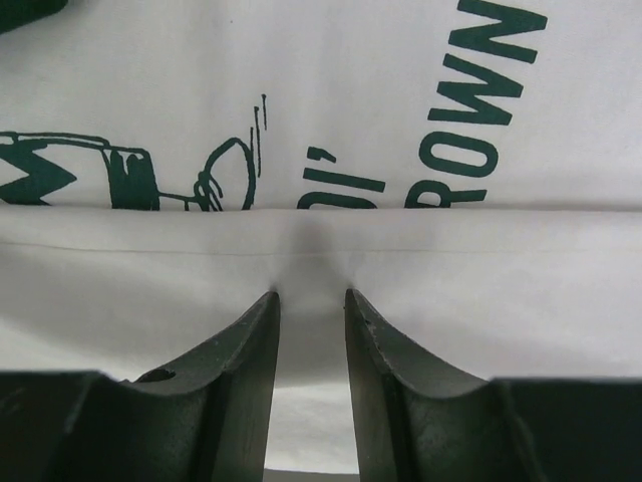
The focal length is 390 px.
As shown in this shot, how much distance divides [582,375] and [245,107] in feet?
0.586

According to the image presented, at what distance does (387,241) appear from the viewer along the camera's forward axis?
0.463ft

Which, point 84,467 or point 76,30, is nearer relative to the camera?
point 84,467

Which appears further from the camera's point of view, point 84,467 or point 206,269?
point 206,269

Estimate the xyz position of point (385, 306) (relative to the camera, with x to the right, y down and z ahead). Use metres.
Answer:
(0.025, 0.024, 0.151)

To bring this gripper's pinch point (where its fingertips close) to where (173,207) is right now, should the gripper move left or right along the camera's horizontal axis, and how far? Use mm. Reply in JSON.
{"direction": "left", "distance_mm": 47}

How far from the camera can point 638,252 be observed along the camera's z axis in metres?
0.152

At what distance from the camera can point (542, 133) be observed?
13.8 cm

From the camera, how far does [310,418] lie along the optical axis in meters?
0.167

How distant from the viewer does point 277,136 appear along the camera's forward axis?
0.428ft

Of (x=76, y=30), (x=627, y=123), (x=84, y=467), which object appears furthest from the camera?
(x=627, y=123)

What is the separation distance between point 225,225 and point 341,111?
0.055 m

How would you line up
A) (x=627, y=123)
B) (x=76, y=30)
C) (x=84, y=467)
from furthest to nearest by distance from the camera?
(x=627, y=123)
(x=76, y=30)
(x=84, y=467)

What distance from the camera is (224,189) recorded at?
13.4 cm

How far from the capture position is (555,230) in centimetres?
14.5

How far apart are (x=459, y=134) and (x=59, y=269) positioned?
0.486ft

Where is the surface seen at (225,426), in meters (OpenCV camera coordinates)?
(-0.015, 0.028, 0.060)

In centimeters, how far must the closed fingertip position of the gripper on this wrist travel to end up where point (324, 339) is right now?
1.9

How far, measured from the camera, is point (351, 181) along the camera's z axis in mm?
138

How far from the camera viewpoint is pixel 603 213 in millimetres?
147

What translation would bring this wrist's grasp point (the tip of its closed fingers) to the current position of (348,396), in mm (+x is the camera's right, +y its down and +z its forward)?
(15, 43, 15)

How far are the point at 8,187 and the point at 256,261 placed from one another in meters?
0.084

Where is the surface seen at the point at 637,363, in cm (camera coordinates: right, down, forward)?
(14.0, 5.2, 17.2)

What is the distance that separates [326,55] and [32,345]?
14.7cm

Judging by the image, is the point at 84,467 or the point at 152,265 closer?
the point at 84,467

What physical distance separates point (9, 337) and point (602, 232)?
0.733ft

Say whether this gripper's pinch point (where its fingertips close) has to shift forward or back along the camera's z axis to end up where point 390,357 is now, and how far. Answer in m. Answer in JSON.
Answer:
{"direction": "back", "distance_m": 0.065}
